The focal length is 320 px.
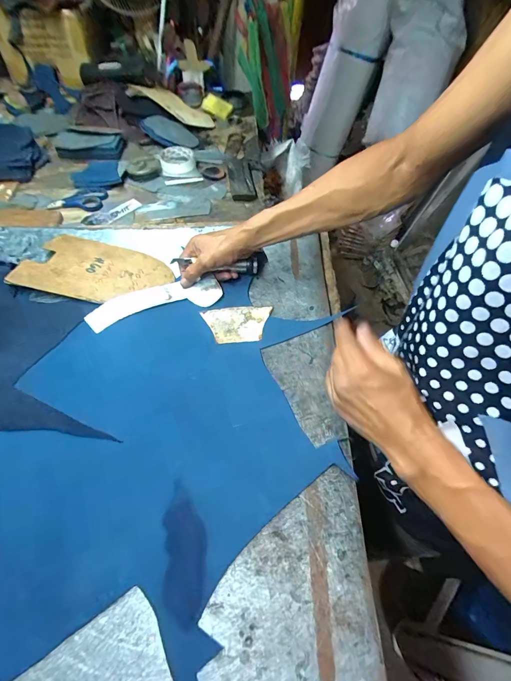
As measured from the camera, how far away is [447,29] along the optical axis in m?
1.408

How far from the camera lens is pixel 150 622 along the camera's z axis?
1.036 feet

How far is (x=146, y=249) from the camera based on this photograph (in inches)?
24.60

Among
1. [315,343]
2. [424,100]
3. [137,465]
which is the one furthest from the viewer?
[424,100]

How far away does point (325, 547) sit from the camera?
35.0 cm

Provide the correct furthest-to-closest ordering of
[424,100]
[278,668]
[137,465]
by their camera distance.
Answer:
[424,100] → [137,465] → [278,668]

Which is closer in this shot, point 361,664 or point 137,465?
point 361,664

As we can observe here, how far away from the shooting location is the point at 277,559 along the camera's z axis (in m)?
0.344

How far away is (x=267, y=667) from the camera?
0.299 meters

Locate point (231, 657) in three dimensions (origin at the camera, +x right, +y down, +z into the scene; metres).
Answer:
(-0.023, 0.300, 0.302)

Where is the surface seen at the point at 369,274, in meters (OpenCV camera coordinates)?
(0.628, -0.364, 1.754)

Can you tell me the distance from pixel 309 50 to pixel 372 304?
1585 millimetres

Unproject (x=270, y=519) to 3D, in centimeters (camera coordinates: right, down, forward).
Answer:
(1.7, 20.4, 36.3)

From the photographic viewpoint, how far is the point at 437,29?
1407 millimetres

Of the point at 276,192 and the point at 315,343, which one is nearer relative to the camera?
the point at 315,343

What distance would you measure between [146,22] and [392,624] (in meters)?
2.014

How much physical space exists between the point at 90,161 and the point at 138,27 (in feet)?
1.901

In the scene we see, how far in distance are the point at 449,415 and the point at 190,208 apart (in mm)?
626

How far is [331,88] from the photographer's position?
1.725m

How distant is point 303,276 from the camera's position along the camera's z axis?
0.546 meters

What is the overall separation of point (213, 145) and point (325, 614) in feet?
3.362

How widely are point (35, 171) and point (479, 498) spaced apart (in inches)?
39.66

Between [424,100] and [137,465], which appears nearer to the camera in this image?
[137,465]
